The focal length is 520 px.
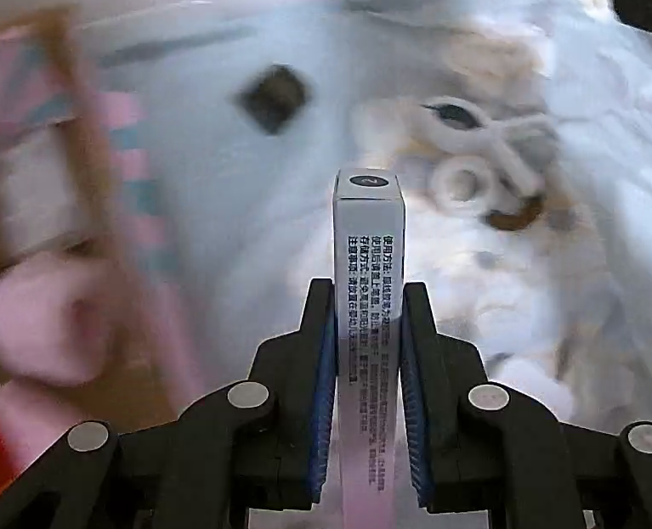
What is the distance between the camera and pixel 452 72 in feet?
1.235

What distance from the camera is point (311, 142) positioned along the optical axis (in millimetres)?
353

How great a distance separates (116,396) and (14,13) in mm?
233

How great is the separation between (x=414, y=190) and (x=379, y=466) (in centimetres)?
24.8

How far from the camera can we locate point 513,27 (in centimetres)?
39.1

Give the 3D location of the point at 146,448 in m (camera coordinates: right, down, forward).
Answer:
(-0.029, 0.030, 0.077)

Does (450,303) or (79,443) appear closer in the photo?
(79,443)

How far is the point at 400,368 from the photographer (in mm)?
112

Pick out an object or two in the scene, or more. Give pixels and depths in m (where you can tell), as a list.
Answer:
- small black cylinder [274,94]: 0.339 m
- slim white-to-pink box [365,289]: 0.105 m
- white clip [487,137]
- white ring [467,182]

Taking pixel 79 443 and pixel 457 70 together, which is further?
pixel 457 70

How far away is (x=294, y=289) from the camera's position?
326 mm

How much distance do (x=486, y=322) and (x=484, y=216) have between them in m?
0.074

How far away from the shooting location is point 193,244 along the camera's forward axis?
0.338 m

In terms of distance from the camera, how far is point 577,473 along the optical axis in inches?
2.68

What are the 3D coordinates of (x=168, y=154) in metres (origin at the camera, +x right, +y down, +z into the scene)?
(-0.112, -0.075, 0.352)

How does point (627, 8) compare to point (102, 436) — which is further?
point (627, 8)

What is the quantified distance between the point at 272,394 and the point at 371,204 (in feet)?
0.131

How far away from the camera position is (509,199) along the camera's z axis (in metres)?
0.350
